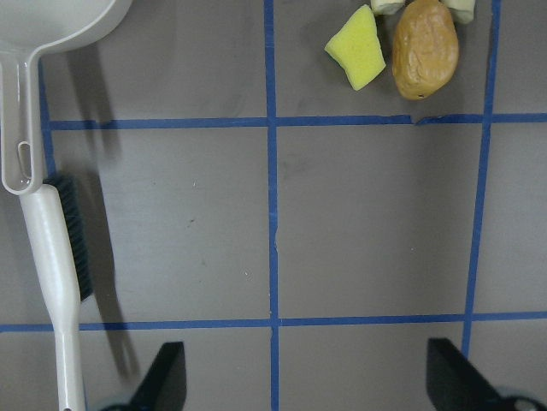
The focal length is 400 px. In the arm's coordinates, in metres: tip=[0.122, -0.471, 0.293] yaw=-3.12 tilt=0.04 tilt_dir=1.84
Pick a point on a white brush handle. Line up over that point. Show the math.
White brush handle: at (43, 210)
Where the gripper would land: (284, 219)
Gap right in the picture ≈ -0.236 m
Gap up in the picture ≈ 0.026 m
Picture right, in the arm's axes = (cos(yaw), sin(yaw)) = (cos(-3.12), sin(-3.12)) = (-1.000, -0.022)
Picture up, in the arm's axes = (-sin(yaw), cos(yaw)) = (0.022, -1.000)
Move = gap right · picture right + gap up · picture up = -0.236 · (-1.000, -0.022) + 0.026 · (0.022, -1.000) = (0.237, -0.021) m
Goal = tip + move = (0.122, -0.471) + (0.237, -0.021) = (0.359, -0.492) m
Distance to move = √(0.237² + (-0.021)²) = 0.238 m
Lined up before moving (within 0.02 m)? 0.238 ≥ 0.02, so no
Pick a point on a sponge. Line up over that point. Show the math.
Sponge: at (354, 46)
Where the gripper would land: (284, 219)
Gap right in the picture ≈ 0.069 m
Gap up in the picture ≈ 0.177 m
Picture right, in the arm's axes = (cos(yaw), sin(yaw)) = (cos(-3.12), sin(-3.12)) = (-1.000, -0.022)
Picture up, in the arm's axes = (-sin(yaw), cos(yaw)) = (0.022, -1.000)
Move = gap right · picture right + gap up · picture up = 0.069 · (-1.000, -0.022) + 0.177 · (0.022, -1.000) = (-0.065, -0.179) m
Goal = tip + move = (0.122, -0.471) + (-0.065, -0.179) = (0.057, -0.650) m
Distance to move = √((-0.065)² + (-0.179)²) = 0.190 m
Lined up before moving (within 0.02 m)? 0.190 ≥ 0.02, so no
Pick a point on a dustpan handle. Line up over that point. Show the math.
Dustpan handle: at (21, 147)
Where the gripper would land: (284, 219)
Gap right in the picture ≈ -0.237 m
Gap up in the picture ≈ 0.086 m
Picture right, in the arm's axes = (cos(yaw), sin(yaw)) = (cos(-3.12), sin(-3.12)) = (-1.000, -0.022)
Picture up, in the arm's axes = (-sin(yaw), cos(yaw)) = (0.022, -1.000)
Move = gap right · picture right + gap up · picture up = -0.237 · (-1.000, -0.022) + 0.086 · (0.022, -1.000) = (0.239, -0.081) m
Goal = tip + move = (0.122, -0.471) + (0.239, -0.081) = (0.361, -0.552) m
Distance to move = √(0.239² + (-0.081)²) = 0.252 m
Lined up before moving (within 0.02 m)? 0.252 ≥ 0.02, so no
